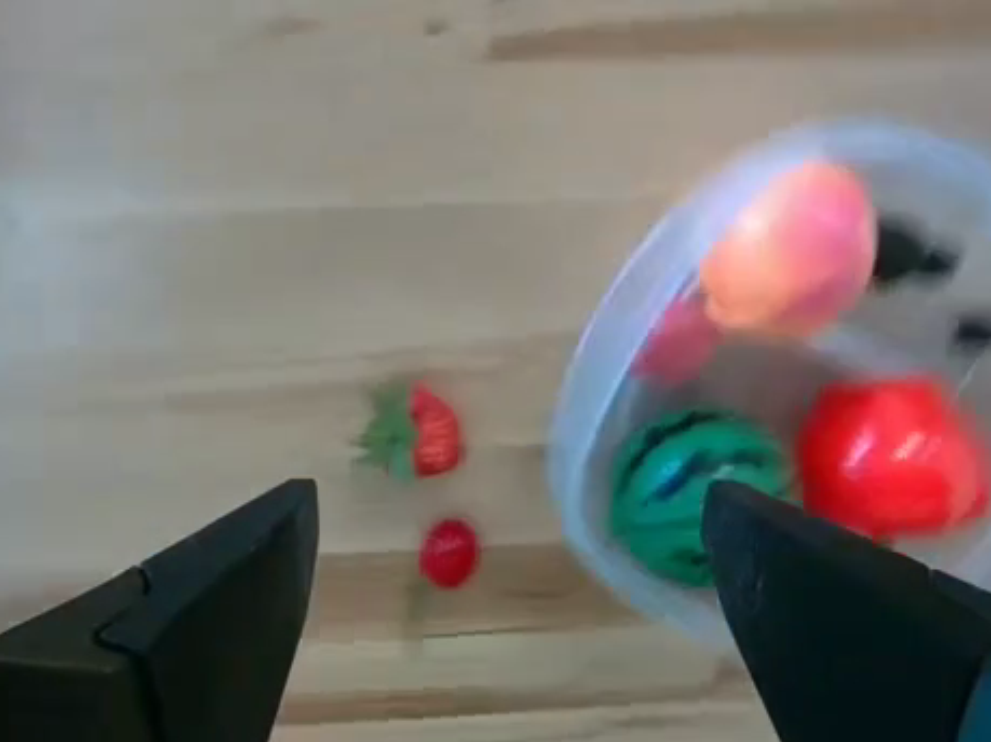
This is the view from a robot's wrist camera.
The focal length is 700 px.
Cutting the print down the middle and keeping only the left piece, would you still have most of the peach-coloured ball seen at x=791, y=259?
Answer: no
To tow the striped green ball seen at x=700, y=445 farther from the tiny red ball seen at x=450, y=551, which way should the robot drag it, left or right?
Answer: right
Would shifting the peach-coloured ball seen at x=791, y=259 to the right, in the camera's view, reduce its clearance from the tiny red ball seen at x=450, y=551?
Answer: no
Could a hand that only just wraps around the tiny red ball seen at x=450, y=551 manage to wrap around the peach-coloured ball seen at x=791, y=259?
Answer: no
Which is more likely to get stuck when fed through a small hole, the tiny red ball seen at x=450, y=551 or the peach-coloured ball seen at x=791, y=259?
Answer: the peach-coloured ball
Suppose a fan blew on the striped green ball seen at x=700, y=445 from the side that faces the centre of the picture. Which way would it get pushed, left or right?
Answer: right
